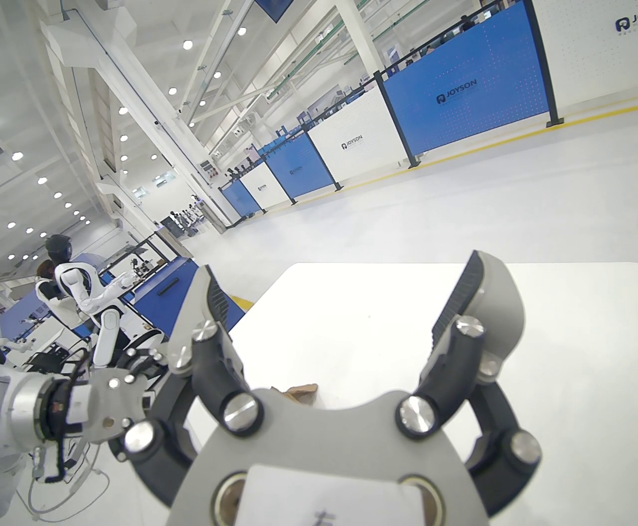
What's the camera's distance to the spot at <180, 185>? 5.66m.
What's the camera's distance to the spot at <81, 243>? 5.20m.
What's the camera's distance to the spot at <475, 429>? 0.30m.
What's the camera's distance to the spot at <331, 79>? 4.10m.
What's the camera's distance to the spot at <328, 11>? 3.58m.
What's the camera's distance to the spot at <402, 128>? 2.97m.
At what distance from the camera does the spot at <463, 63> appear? 2.20m.
